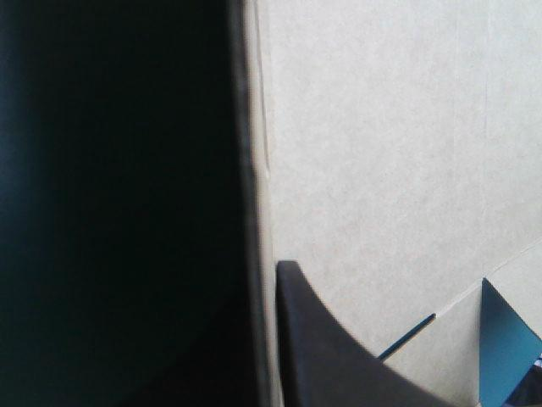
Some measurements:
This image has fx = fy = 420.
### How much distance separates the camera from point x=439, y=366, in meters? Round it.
0.27 m.

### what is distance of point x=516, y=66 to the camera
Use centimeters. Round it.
28 cm.

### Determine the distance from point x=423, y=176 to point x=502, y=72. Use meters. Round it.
0.11 m.

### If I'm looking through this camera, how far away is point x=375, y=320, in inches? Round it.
8 in.

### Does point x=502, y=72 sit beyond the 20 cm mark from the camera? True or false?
True.

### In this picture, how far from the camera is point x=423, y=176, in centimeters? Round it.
23 cm.

